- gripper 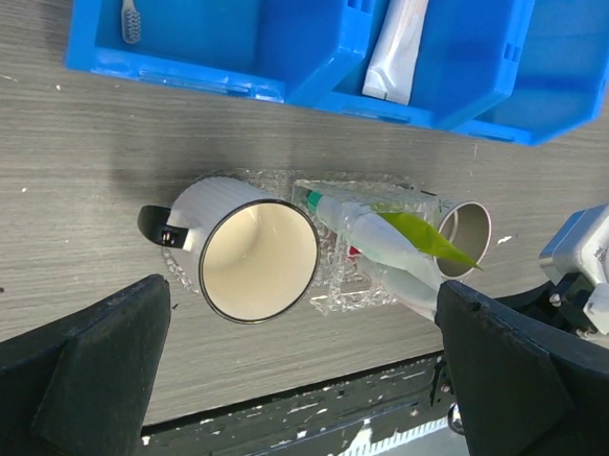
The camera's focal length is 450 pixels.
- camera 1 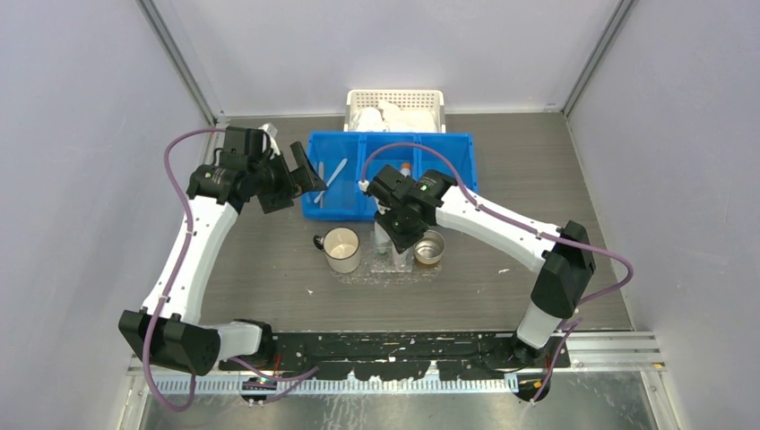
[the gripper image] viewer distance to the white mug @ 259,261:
14.7 inches
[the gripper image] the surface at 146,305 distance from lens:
5.0 inches
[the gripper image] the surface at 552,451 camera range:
3.1 inches
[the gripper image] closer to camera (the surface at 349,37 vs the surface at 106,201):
The surface at 349,37
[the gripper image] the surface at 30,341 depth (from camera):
3.5 inches
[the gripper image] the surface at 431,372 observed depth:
23.7 inches
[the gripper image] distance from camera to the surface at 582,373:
2.8 inches
